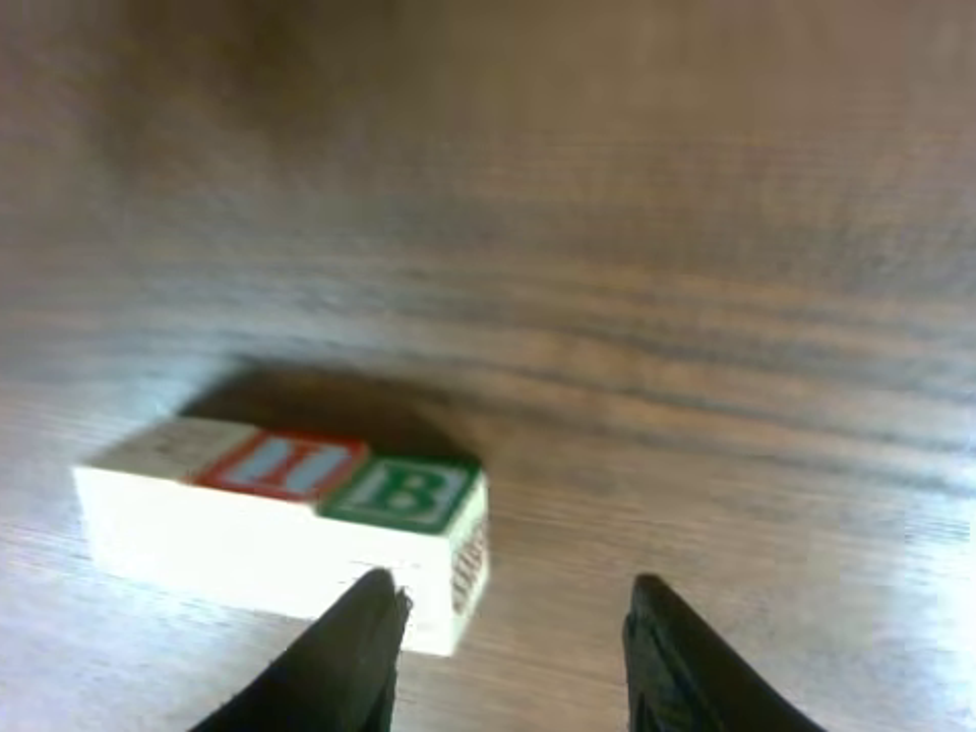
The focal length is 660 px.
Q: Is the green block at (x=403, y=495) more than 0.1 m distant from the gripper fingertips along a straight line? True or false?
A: False.
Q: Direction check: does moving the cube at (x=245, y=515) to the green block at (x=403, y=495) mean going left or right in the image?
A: right
